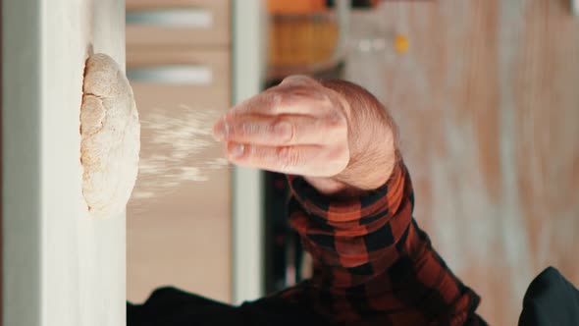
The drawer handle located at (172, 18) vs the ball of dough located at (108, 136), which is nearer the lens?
The ball of dough
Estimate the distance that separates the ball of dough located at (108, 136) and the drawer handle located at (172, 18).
1048 millimeters
